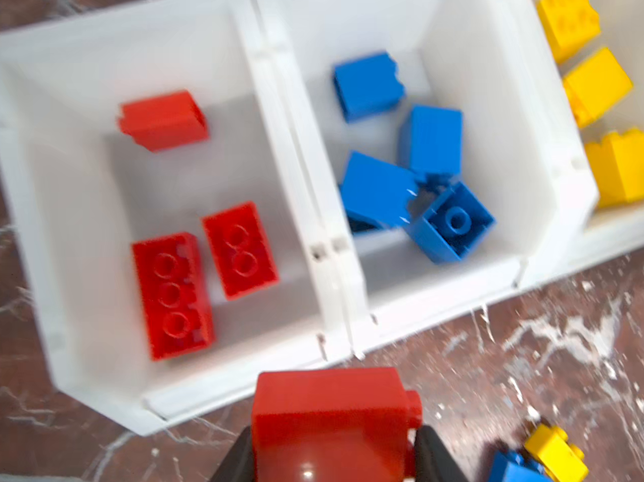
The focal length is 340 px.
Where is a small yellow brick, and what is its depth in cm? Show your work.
Position in the image: (626, 159)
Edge pixels: (619, 134), (634, 201)
Size in the image = √((634 − 619)² + (201 − 134)²) = 69 px
Real size ≈ 4.2 cm
Depth = focal length × real size / size in the image = 340 × 4.2 / 69 = 20.7 cm
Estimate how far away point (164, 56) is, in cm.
17.2
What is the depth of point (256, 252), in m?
0.204
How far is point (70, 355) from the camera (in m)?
0.139
